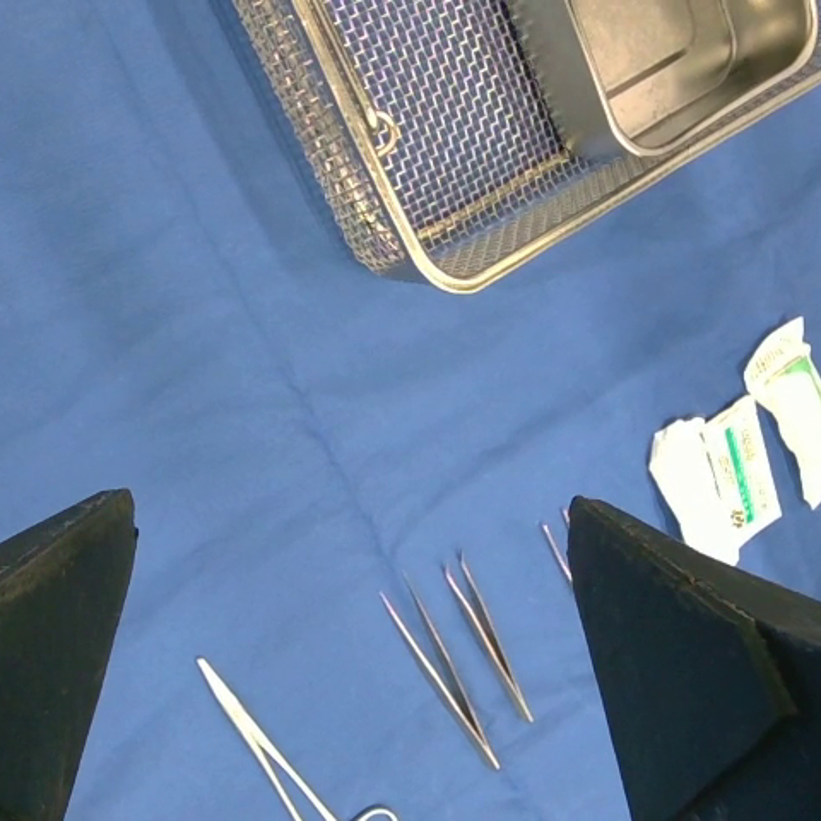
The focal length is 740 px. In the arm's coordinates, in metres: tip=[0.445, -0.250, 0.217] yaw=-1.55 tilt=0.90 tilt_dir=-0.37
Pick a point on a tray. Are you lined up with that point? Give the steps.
Tray: pixel (459, 187)
Going straight down, the gripper lands at: (168, 431)
Error right in the picture ≈ 0.143 m
Error up in the picture ≈ 0.117 m
Picture right, in the arm's axes = (cos(yaw), sin(yaw)) = (cos(-1.55), sin(-1.55)) = (0.021, -1.000)
Picture up, in the arm's axes = (-sin(yaw), cos(yaw)) = (1.000, 0.021)
Move = error right × picture right + error up × picture up = 0.143 × (0.021, -1.000) + 0.117 × (1.000, 0.021) = (0.120, -0.141) m
Target = tip + move = (0.445, -0.250) + (0.120, -0.141) = (0.565, -0.391) m
Length of the move = √(0.120² + (-0.141)²) = 0.185 m
Lined up (within 0.02 m)? 0.185 ≥ 0.02, so no
